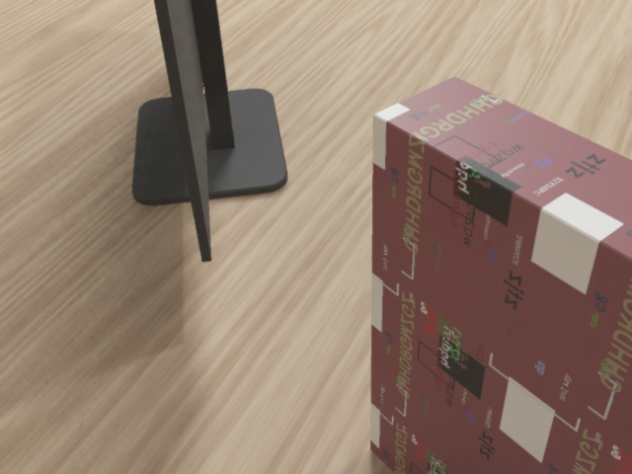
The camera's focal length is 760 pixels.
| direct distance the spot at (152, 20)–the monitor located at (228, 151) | 42.0 centimetres |
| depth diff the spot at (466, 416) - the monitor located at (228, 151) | -43.0 centimetres |
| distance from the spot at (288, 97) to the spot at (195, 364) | 44.9 centimetres |
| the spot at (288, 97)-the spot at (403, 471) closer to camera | the spot at (403, 471) |
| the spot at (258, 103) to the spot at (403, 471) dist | 54.6 centimetres |
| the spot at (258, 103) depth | 94.9 centimetres |
